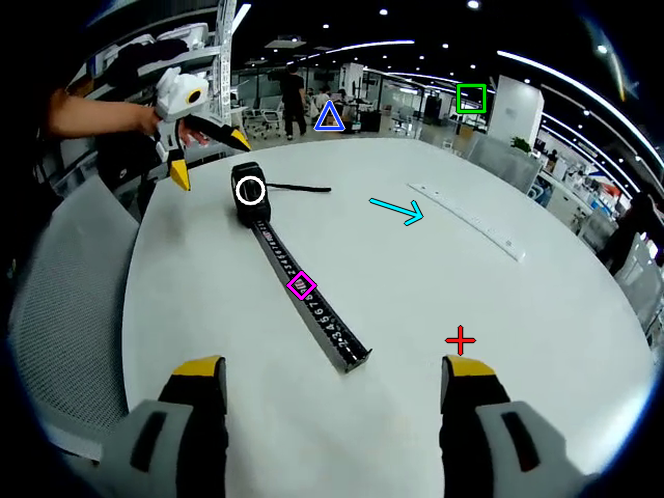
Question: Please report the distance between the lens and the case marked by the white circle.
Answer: ~28.8 cm

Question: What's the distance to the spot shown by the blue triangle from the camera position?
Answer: ~422.5 cm

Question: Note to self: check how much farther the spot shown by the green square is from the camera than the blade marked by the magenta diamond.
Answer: ~363.8 cm

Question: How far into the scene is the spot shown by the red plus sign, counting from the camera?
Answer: ~19.6 cm

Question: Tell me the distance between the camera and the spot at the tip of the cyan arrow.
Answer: ~37.2 cm

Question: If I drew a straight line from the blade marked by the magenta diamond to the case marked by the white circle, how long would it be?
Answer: ~16.3 cm

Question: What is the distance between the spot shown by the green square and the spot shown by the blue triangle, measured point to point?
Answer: ~394.5 cm

